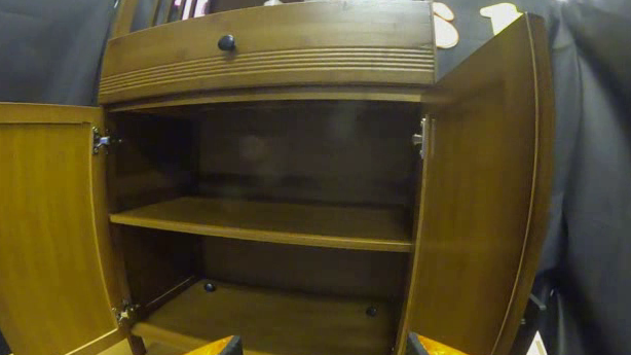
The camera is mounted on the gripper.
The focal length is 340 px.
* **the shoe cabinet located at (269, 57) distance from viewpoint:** 42.3 cm.
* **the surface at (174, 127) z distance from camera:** 73.8 cm.
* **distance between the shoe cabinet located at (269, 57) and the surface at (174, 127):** 42.3 cm.
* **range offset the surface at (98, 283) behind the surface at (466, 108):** 24.9 cm.
